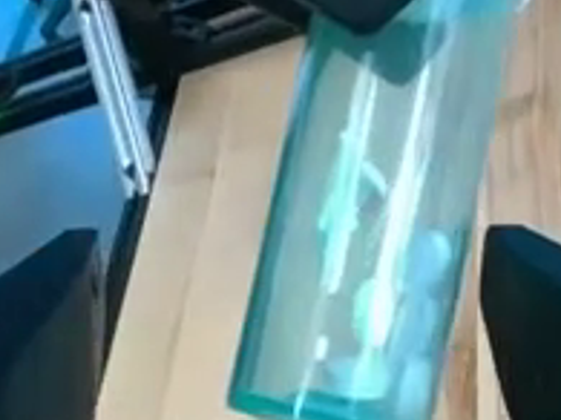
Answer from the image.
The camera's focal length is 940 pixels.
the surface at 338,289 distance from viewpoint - 0.111 meters
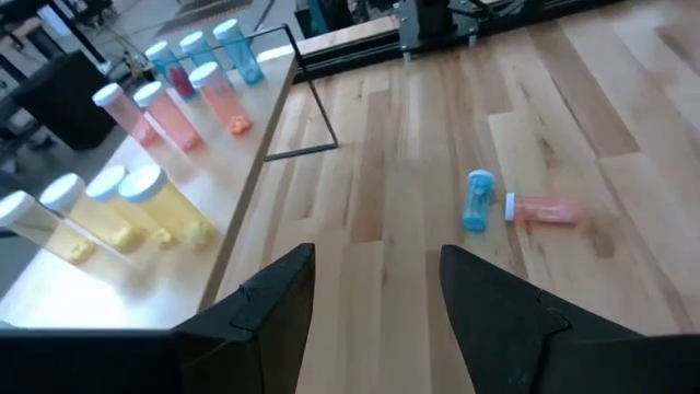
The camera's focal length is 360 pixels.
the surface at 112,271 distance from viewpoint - 0.256 meters
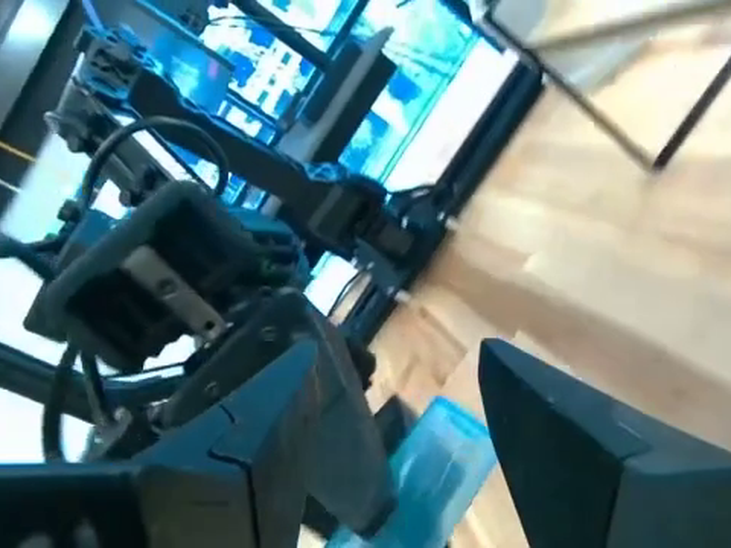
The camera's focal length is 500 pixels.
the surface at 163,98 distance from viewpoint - 0.418 meters
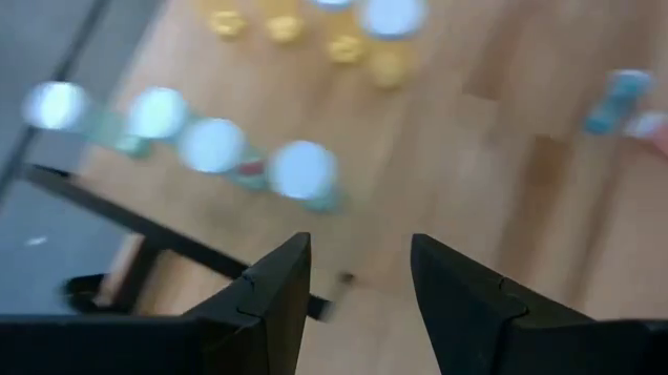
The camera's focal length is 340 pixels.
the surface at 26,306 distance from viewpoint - 1.294 meters
